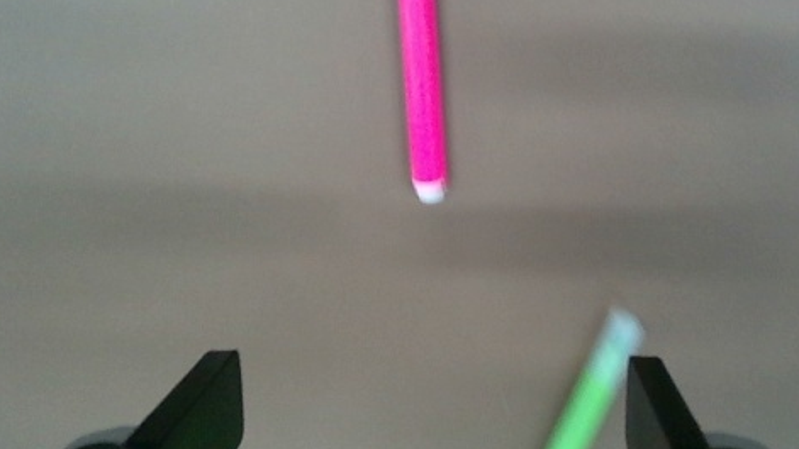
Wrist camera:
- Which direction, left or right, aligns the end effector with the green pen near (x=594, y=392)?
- right
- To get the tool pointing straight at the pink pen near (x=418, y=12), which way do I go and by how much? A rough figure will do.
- left by 0.02 m, up by 0.10 m
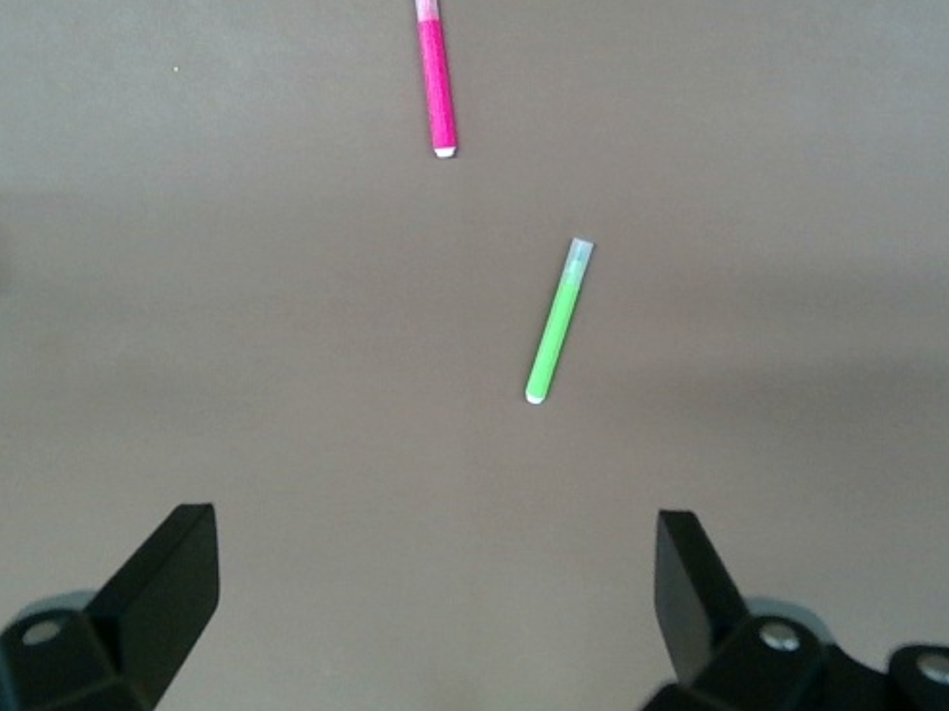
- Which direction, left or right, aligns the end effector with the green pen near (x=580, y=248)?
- right
